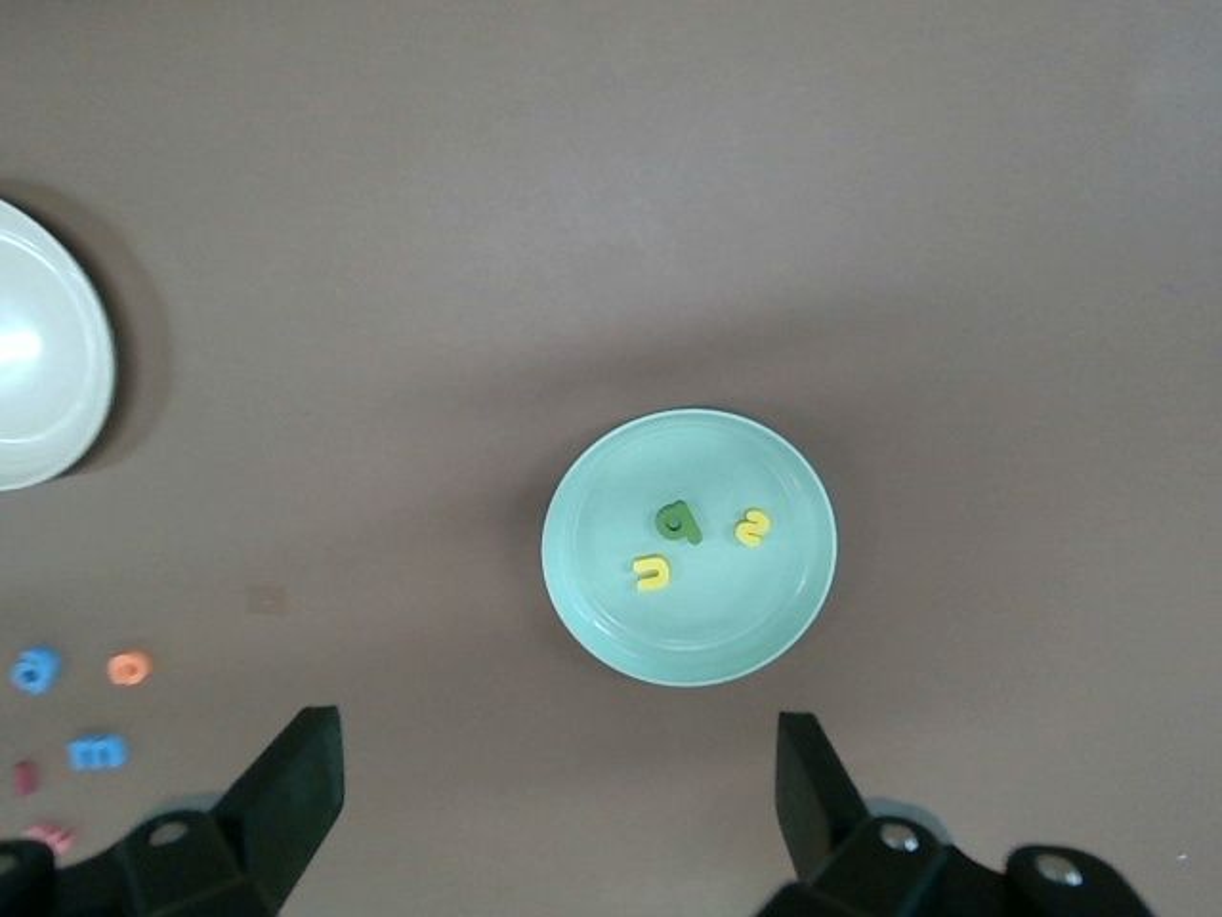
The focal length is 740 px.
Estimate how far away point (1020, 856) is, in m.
0.100
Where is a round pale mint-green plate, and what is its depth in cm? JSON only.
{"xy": [736, 602], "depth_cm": 52.1}
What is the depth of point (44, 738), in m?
0.565
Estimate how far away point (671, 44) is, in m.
0.443
